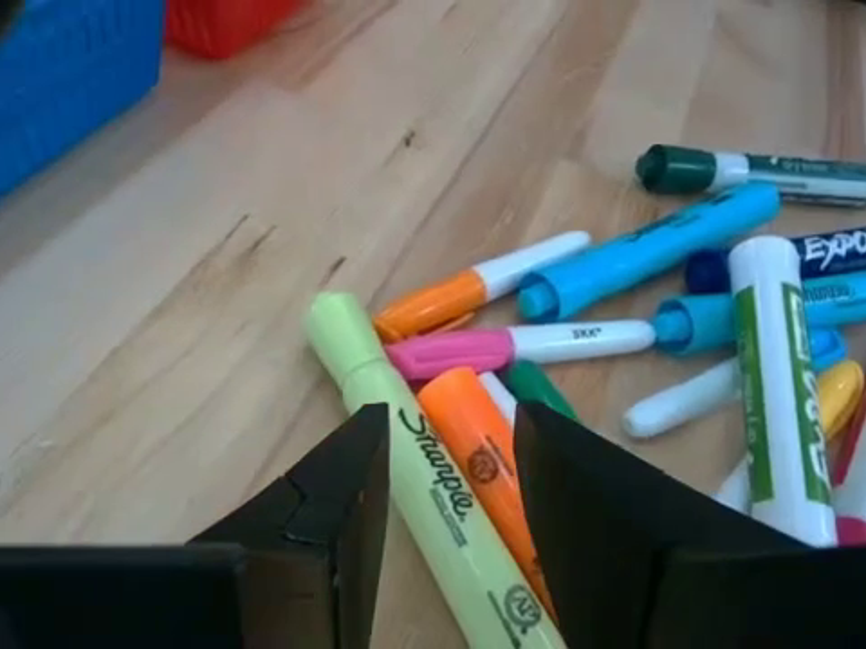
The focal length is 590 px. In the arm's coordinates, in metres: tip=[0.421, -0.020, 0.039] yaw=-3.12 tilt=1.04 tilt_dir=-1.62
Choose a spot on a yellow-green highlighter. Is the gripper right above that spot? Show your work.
Yellow-green highlighter: pixel (428, 478)
Where the gripper would land: (434, 495)
Error right in the picture: about -0.001 m
Error up in the picture: about 0.004 m
Picture right, in the arm's axes = (cos(yaw), sin(yaw)) = (cos(-3.12), sin(-3.12)) = (-1.000, -0.022)
Picture up, in the arm's axes = (-sin(yaw), cos(yaw)) = (0.022, -1.000)
Move = error right * picture right + error up * picture up = -0.001 * (-1.000, -0.022) + 0.004 * (0.022, -1.000) = (0.001, -0.004) m
Goal = tip + move = (0.421, -0.020) + (0.001, -0.004) = (0.422, -0.024) m
Distance to move = sqrt(0.001^2 + (-0.004)^2) = 0.004 m
Lined up (within 0.02 m)? 0.004 < 0.02, so yes
